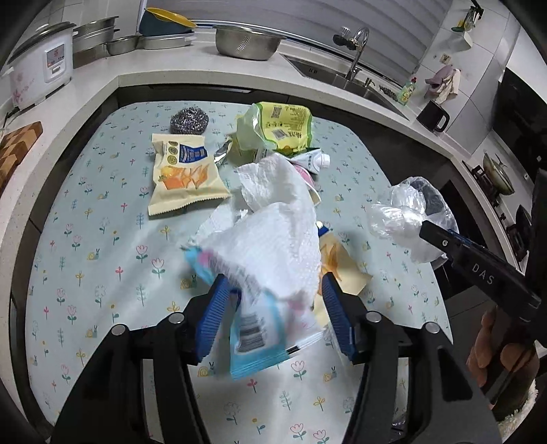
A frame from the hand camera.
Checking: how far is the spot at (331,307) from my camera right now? I'd say 9.6 cm.
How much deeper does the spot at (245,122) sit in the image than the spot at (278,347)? Estimated 16.6 cm.
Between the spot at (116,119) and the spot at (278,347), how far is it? Around 53.7 cm.
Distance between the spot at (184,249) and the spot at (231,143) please About 17.3 cm, straight-line.
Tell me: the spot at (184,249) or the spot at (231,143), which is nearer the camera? It's the spot at (184,249).
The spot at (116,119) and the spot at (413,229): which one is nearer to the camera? The closer one is the spot at (413,229).
